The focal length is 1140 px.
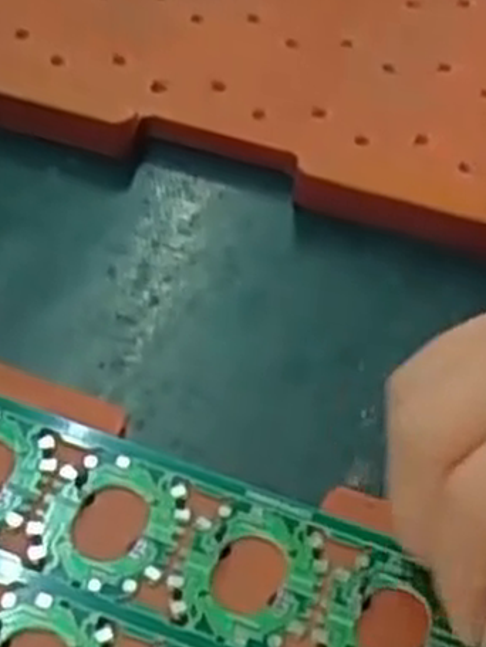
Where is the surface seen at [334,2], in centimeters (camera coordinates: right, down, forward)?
(3.3, -11.5, 40.7)

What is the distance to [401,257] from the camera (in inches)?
13.60

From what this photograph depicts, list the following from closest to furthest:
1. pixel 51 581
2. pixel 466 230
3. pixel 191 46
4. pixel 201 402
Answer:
pixel 51 581 → pixel 201 402 → pixel 466 230 → pixel 191 46

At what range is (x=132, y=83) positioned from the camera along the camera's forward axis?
37.0cm

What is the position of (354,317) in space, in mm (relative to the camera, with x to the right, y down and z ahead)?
(32, -2, 326)

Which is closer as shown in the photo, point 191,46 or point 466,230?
point 466,230

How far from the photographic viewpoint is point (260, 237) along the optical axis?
350 mm

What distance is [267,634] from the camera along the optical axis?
0.247m

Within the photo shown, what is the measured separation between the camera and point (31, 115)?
0.358 meters

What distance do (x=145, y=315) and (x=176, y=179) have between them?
56 millimetres

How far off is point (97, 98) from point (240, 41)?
0.186ft

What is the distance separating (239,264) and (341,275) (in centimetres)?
3.1

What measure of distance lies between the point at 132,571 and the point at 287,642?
3.8 cm

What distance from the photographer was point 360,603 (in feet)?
0.825

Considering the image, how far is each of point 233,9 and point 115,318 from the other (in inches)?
5.35

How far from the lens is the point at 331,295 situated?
334mm

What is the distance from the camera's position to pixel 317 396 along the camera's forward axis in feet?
1.013

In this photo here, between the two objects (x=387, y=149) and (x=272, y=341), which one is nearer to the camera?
(x=272, y=341)

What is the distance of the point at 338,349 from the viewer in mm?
317

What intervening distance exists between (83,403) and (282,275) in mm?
81

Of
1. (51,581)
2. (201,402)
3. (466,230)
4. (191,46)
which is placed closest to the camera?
(51,581)

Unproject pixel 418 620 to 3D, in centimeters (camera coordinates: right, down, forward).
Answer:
(3.9, 6.7, 25.2)

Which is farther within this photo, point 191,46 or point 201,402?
point 191,46
